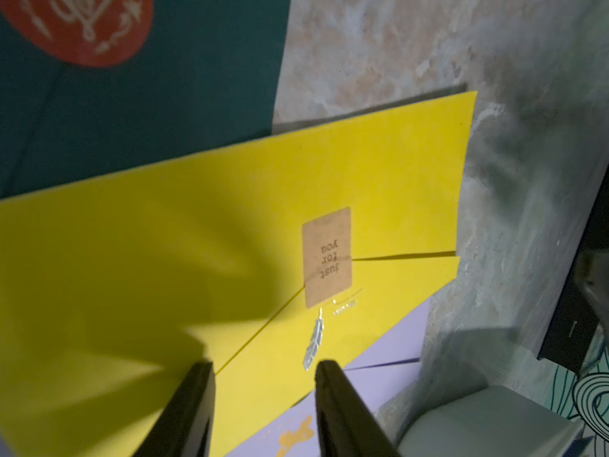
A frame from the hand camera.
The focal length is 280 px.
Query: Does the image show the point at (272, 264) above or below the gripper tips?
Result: Above
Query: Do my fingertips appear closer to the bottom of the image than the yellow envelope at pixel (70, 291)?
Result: Yes
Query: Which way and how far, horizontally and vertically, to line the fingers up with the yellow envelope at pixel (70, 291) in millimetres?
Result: Left 56 mm, up 34 mm
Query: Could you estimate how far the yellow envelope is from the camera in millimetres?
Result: 79 mm
